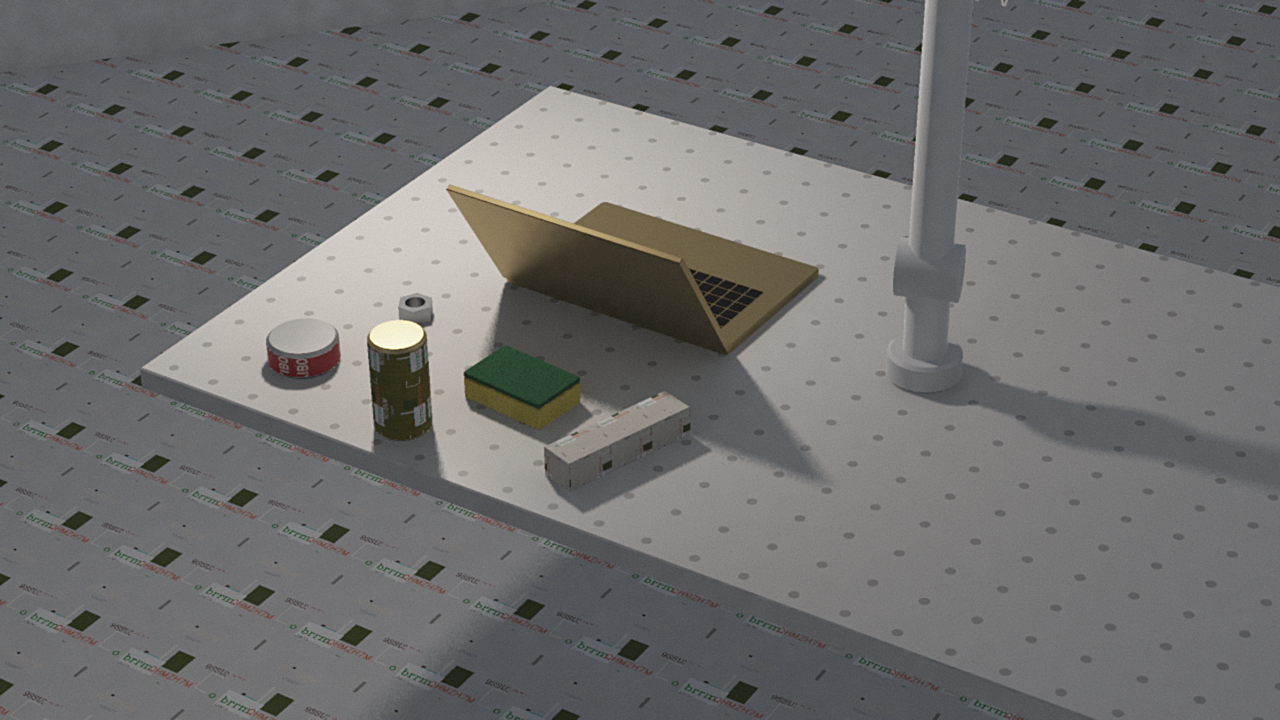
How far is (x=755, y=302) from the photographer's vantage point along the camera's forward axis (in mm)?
3074

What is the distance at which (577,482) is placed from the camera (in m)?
2.770

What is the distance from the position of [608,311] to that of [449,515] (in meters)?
1.215

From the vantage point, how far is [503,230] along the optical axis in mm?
3003

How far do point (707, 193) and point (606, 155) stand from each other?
171 mm

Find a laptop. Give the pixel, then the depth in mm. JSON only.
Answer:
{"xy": [638, 270], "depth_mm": 2904}

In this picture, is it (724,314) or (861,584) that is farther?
(724,314)

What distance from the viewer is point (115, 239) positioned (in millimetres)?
4990

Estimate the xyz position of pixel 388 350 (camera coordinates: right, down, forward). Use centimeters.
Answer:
(-27.4, -1.0, 279.1)

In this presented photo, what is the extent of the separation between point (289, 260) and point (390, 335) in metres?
2.144

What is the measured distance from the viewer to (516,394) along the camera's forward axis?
9.414 ft

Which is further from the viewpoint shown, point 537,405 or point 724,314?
point 724,314

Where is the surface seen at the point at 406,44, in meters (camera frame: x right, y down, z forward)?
(-0.520, -0.703, 5.713)

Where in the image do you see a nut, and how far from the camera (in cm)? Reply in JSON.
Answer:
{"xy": [415, 308], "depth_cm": 305.6}

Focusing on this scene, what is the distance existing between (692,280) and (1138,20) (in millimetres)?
3168

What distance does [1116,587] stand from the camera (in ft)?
8.584

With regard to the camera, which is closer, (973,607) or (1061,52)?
(973,607)

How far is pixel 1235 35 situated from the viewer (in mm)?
5699

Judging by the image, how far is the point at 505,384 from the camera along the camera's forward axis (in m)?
2.887
